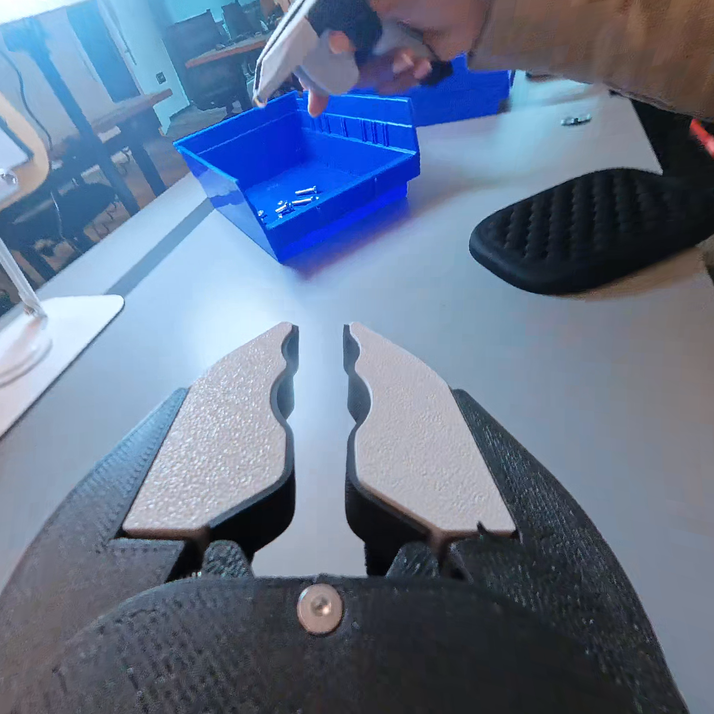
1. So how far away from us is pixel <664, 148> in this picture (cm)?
92.5
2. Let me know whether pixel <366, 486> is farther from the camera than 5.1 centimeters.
Yep
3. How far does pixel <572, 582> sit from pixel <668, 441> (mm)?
208
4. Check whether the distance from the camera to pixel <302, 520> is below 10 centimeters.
Nope
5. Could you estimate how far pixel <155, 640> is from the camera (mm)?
45
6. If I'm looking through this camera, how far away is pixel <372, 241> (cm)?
42.2
